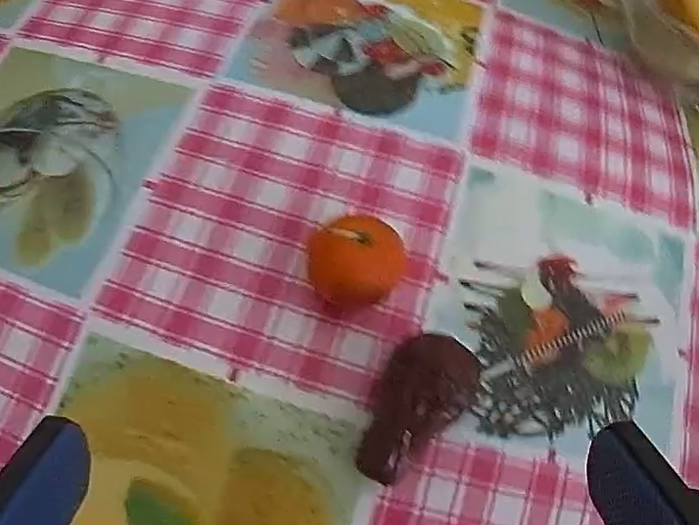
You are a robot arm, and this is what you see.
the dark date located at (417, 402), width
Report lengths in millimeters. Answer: Looks like 29 mm.
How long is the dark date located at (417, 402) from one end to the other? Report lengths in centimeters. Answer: Maybe 5.5 cm.
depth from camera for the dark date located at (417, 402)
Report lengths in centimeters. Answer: Close to 19.3 cm.
